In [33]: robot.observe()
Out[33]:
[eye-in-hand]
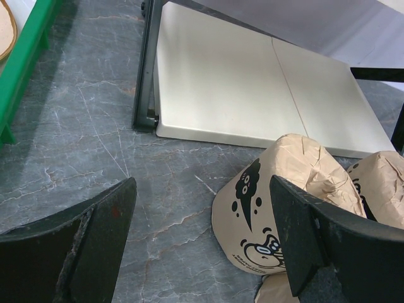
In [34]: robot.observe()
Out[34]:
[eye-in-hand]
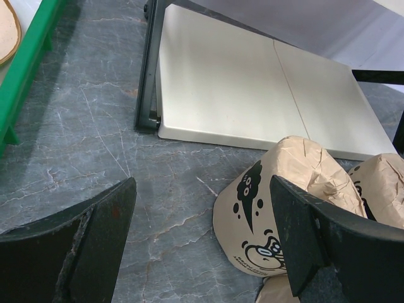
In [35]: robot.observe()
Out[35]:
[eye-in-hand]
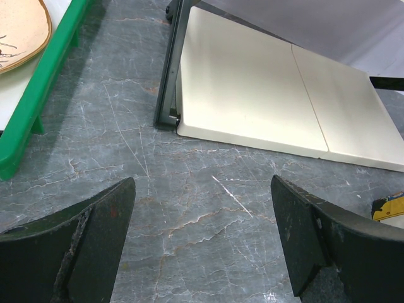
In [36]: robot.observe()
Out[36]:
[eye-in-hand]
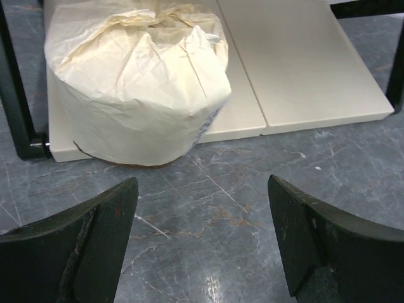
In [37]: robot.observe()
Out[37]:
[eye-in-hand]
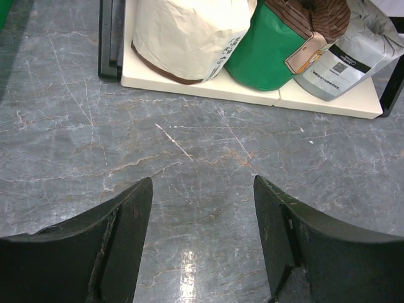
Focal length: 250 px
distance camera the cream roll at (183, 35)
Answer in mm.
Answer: Roughly 240 mm.
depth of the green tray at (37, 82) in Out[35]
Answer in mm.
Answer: Roughly 199 mm.
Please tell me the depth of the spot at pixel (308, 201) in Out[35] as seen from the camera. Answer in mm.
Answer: Roughly 101 mm.
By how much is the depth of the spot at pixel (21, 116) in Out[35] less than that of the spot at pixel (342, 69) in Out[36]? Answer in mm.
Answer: 200 mm.
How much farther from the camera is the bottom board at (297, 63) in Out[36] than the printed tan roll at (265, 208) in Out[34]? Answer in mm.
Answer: 161 mm.
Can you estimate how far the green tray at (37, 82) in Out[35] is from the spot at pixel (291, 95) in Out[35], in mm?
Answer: Roughly 341 mm.
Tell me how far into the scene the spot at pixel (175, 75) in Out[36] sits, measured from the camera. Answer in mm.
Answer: Roughly 136 mm.
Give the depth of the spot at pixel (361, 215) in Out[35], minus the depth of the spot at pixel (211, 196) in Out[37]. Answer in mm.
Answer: 51 mm.
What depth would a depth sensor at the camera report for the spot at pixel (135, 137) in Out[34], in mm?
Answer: Roughly 287 mm.
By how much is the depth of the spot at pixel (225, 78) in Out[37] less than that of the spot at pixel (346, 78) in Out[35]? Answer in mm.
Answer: 162 mm.
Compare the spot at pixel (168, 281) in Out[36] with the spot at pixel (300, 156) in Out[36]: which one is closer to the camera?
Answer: The spot at pixel (168, 281) in Out[36].
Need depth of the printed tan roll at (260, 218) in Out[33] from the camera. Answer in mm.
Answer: Roughly 201 mm.
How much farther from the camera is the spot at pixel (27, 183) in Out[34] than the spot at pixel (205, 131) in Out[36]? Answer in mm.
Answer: 29 mm.
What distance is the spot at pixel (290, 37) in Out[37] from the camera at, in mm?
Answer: Roughly 268 mm.
